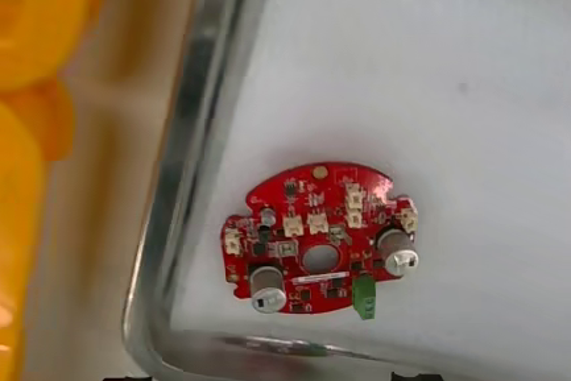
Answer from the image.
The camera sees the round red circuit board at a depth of 24.1 cm.
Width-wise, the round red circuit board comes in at 8.8 cm.
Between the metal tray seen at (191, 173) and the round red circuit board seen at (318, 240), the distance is 6.7 cm.
